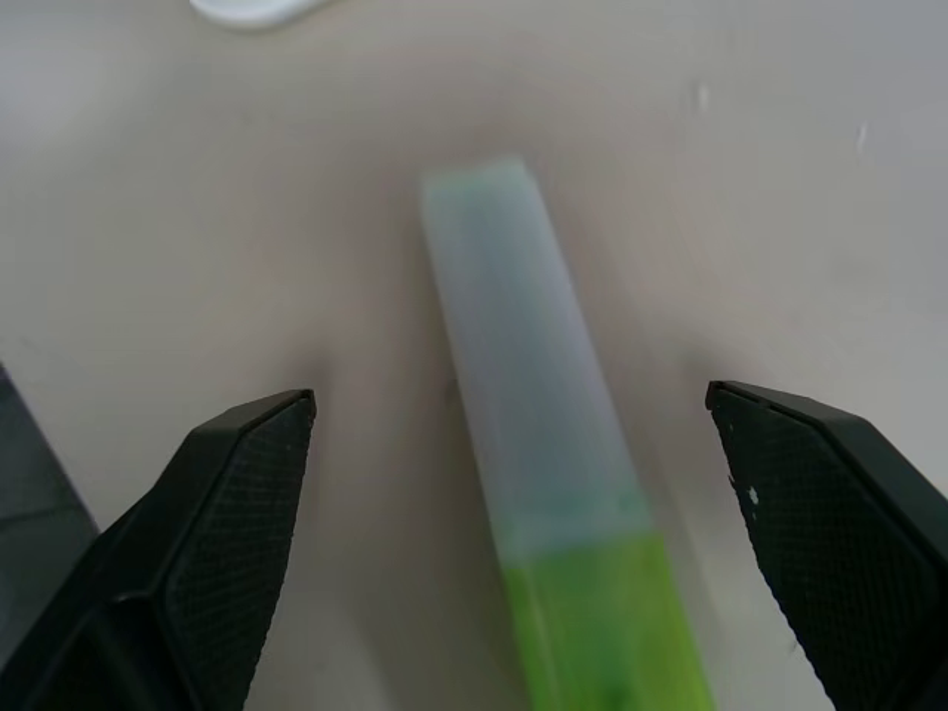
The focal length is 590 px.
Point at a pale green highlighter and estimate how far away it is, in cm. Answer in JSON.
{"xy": [603, 636], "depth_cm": 8.3}
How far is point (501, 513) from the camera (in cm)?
9.7
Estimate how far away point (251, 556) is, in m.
0.072
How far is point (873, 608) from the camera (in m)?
0.062
